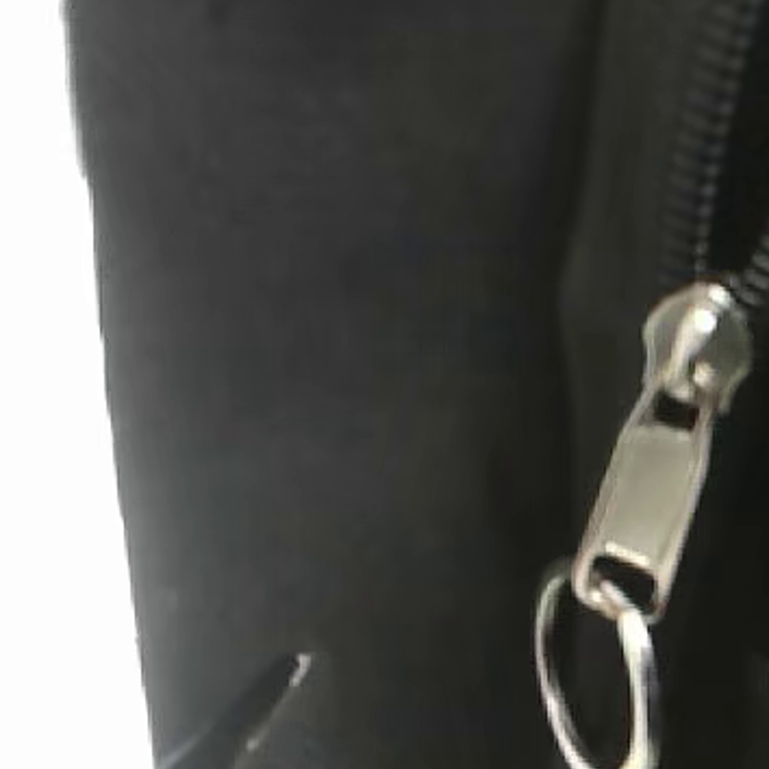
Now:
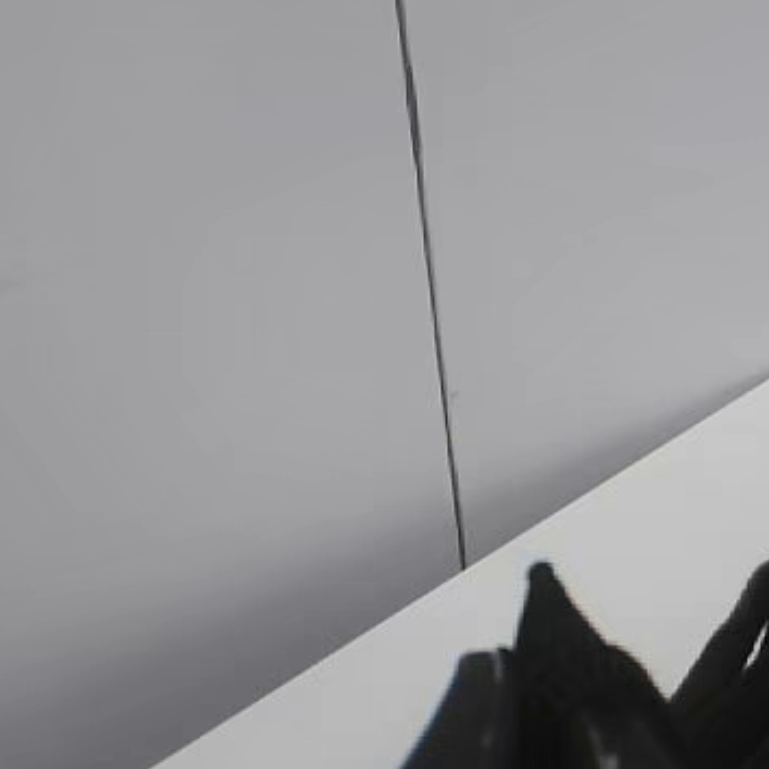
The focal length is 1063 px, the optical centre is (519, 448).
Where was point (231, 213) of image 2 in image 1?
out of view
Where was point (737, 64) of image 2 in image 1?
out of view
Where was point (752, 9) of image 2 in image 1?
out of view
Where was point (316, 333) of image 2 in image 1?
out of view
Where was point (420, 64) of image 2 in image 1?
out of view
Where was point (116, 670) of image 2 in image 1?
out of view
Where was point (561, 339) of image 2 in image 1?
out of view
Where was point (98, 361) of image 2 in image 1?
out of view
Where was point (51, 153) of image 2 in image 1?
out of view
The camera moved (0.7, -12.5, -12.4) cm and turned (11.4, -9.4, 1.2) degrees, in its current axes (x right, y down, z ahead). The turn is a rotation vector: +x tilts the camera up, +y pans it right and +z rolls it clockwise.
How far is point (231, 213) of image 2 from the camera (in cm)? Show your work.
Same point in image 1: out of view, so can't triangulate
Estimated depth: about 50.1 cm
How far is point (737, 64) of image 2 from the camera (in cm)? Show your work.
Same point in image 1: out of view, so can't triangulate
Estimated depth: about 69.9 cm
